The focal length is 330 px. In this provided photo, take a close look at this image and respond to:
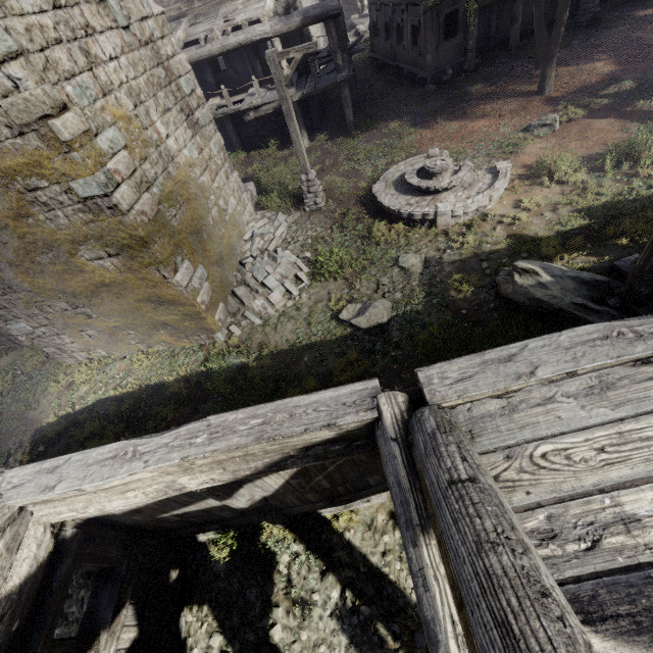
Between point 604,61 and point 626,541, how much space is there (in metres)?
19.1

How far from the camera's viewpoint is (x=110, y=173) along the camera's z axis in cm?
620

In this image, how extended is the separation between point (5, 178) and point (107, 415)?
575cm

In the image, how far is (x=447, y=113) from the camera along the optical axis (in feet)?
47.6

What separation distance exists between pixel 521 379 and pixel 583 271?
5836 millimetres

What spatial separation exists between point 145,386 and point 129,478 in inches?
272

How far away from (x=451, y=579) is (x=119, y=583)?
529 centimetres

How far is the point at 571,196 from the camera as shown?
8766 millimetres

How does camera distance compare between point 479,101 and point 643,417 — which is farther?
point 479,101

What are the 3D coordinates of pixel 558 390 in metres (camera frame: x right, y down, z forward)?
(1.90, 0.52, 2.67)

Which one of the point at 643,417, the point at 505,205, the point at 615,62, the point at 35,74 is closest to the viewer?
the point at 643,417

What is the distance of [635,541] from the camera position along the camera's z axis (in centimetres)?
200

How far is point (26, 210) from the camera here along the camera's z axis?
6.57 metres

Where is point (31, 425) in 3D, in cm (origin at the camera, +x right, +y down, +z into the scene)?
(-851, 287, 941)

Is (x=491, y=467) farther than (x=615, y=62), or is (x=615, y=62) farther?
(x=615, y=62)

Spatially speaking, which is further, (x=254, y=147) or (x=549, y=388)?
(x=254, y=147)

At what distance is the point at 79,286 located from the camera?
8.09 metres

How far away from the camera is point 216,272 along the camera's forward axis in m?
9.57

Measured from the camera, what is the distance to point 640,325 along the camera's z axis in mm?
2768

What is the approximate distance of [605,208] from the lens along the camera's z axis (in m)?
8.37

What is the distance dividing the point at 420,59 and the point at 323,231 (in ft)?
41.5

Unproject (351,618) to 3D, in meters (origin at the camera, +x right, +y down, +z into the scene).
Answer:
(0.40, 4.65, 5.20)

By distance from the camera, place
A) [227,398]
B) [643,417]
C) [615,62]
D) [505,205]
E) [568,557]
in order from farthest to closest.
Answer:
[615,62] → [505,205] → [227,398] → [643,417] → [568,557]
